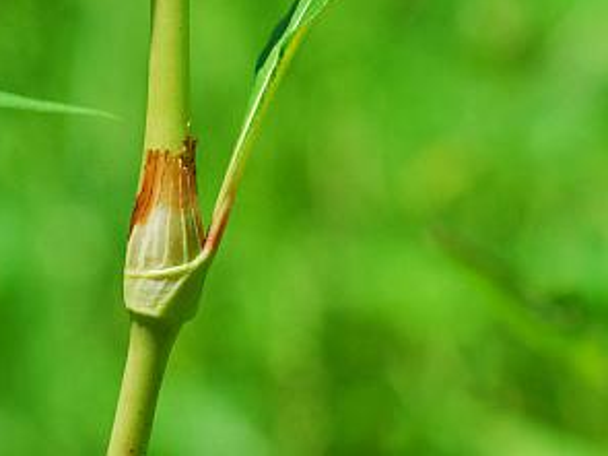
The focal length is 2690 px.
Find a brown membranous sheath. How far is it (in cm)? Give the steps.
Pixel: (163, 230)
Endpoints: (149, 314), (188, 137)
Size in the image = √((188 − 149)² + (314 − 137)²) = 181 px
Real size ≈ 1.9 cm
Depth = focal length × real size / size in the image = 2690 × 1.9 / 181 = 28.2 cm
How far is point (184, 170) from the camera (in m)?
0.279
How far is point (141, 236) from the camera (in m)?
0.283
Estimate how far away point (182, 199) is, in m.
0.281
